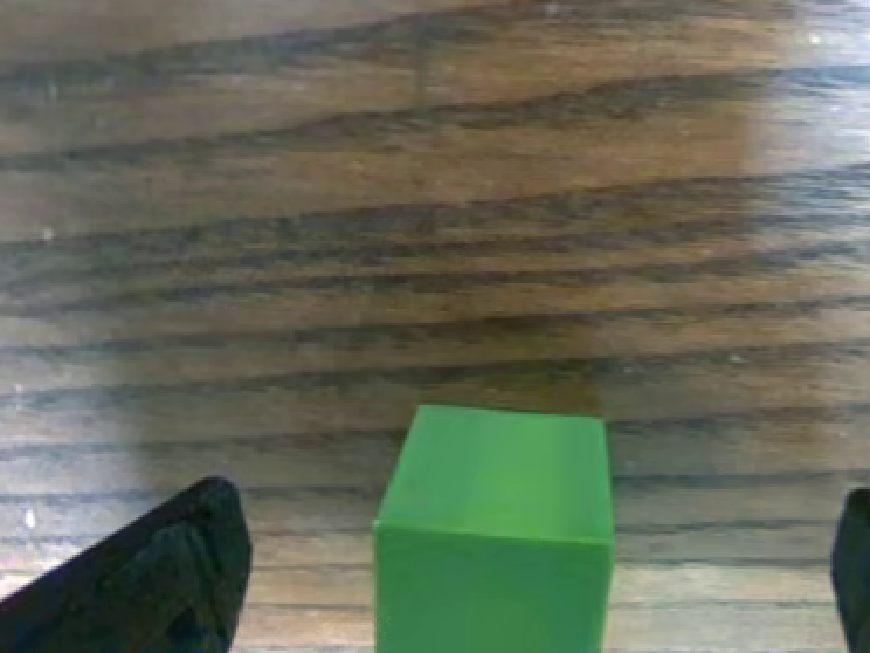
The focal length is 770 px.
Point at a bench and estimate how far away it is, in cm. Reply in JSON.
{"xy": [541, 143], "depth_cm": 9.4}
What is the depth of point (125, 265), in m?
0.101
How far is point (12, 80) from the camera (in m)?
0.093
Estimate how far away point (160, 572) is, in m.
0.073
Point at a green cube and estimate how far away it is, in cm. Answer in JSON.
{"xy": [496, 555], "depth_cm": 8.2}
